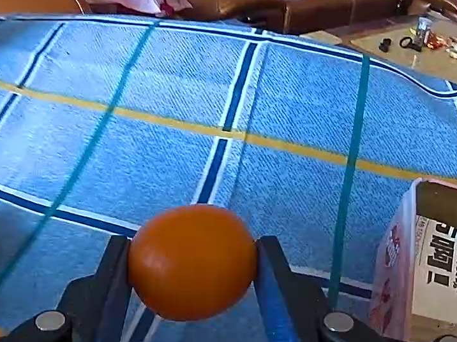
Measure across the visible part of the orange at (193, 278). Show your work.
True span ≈ 3.3 cm
Opposite edges: (185, 206), (199, 319)
Span in pixels = sqrt((199 - 185)^2 + (319 - 206)^2) = 114 px
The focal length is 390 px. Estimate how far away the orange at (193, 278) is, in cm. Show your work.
Depth = focal length * true span / span in pixels = 390 * 3.3 / 114 = 11.3 cm
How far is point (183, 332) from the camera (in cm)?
15.5
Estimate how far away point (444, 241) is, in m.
0.18
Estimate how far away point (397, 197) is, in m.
0.20
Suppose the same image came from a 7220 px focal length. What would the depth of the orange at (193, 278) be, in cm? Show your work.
Depth = focal length * true span / span in pixels = 7220 * 3.3 / 114 = 209.0 cm
